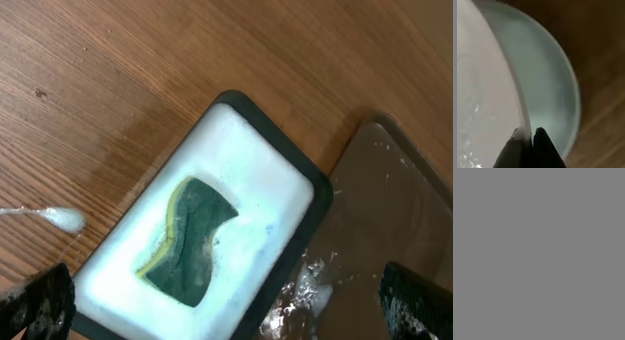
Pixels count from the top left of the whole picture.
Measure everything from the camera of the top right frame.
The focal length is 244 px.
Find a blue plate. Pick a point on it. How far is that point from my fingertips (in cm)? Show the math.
Where the fingertips would meet: pixel (529, 139), depth ~ 9.5 cm
Blue plate: pixel (550, 88), depth ~ 22.7 cm
Ahead = object depth - fingertip depth = 22.7 - 9.5 = 13.2 cm
Right of the fingertips ~ 1.9 cm
Down from the fingertips ~ 0.1 cm
Distance = sqrt(ahead**2 + right**2 + down**2) = sqrt(13.2**2 + 1.9**2 + 0.1**2) = 13.3 cm
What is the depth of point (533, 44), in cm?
22.4
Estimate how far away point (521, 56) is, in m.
0.23
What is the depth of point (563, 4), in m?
0.22
